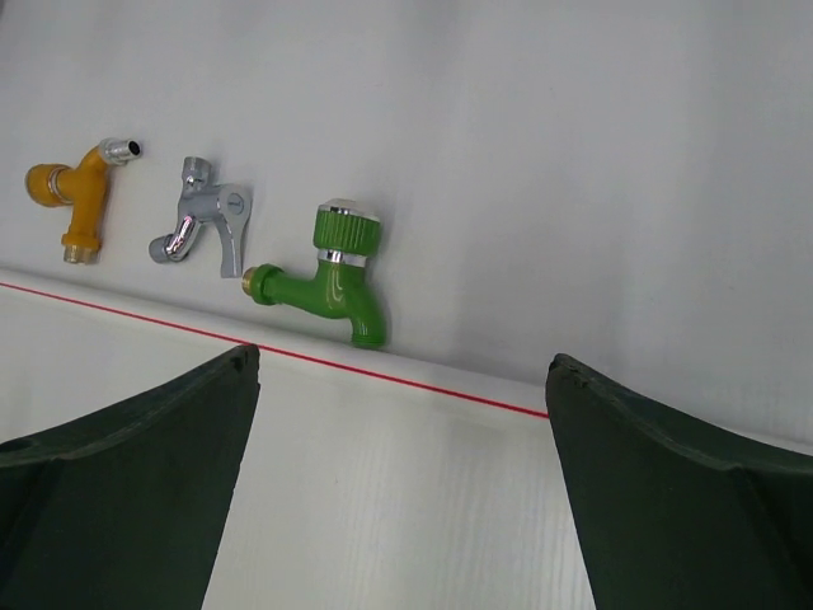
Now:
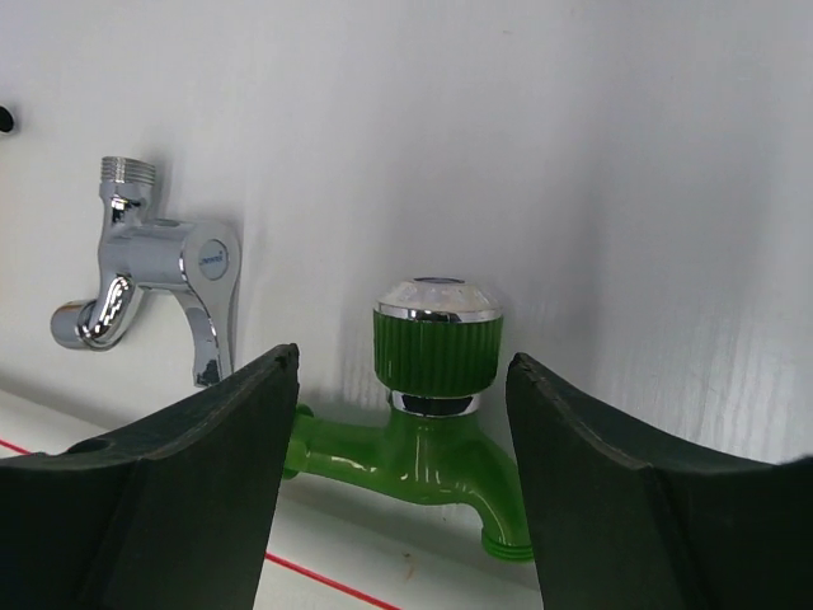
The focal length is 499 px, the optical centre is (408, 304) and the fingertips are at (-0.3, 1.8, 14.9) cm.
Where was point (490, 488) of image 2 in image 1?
[361, 308]
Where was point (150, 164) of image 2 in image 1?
[209, 162]
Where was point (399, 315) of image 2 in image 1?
[327, 209]
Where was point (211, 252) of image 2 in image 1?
[234, 200]
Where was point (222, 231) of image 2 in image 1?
[241, 190]
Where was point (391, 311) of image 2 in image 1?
[324, 208]
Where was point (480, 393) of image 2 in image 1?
[366, 257]
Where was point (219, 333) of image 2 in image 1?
[236, 244]
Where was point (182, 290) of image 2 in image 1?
[218, 218]
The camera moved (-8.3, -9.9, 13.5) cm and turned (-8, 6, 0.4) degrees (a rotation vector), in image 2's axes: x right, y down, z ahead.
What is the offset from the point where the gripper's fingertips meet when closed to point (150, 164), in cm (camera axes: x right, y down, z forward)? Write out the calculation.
Same point in image 1: (209, 162)
Lens distortion: small
With the camera's turn undone = (209, 162) rotated by (8, -6, -0.4) degrees = (131, 75)
Parallax in y = 75 − 164 = -89 px
Pixels from centre = 75 − 304 = -229 px
Depth = (focal length × move down − pixels from centre × move ahead) ÷ parallax = (499 × (-9.9) − (-229) × 13.5) ÷ (-89) = (-4940.1 − (-3091.5)) ÷ (-89) = -1848.6 ÷ (-89) = 20.8 cm
Right of the camera ≈ -10.9 cm
Down from the camera ≈ -5.9 cm
Offset = (right, down, depth) − fingertips = (-10.9, -5.9, 20.8) − (-0.3, 1.8, 14.9) = (-10.6, -7.7, 5.9) cm
Would closing now pinch that exact spot? no
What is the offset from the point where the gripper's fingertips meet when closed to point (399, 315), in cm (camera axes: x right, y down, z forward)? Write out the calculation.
Same point in image 1: (327, 209)
Lens distortion: small
With the camera's turn undone = (327, 209) rotated by (8, -6, -0.4) degrees = (267, 132)
Parallax in y = 132 − 315 = -183 px
Pixels from centre = 132 − 304 = -172 px
Depth = (focal length × move down − pixels from centre × move ahead) ÷ parallax = (499 × (-9.9) − (-172) × 13.5) ÷ (-183) = (-4940.1 − (-2322)) ÷ (-183) = -2618.1 ÷ (-183) = 14.3 cm
Right of the camera = (x − centre x) × depth ÷ focal length = (399 − 408) × 14.3 ÷ 499 = -0.3 cm
Down from the camera = (y − centre y) × depth ÷ focal length = (315 − 304) × 14.3 ÷ 499 = 0.3 cm
Offset = (right, down, depth) − fingertips = (-0.3, 0.3, 14.3) − (-0.3, 1.8, 14.9) = (0.0, -1.5, -0.6) cm
Would closing now pinch that exact spot? maybe
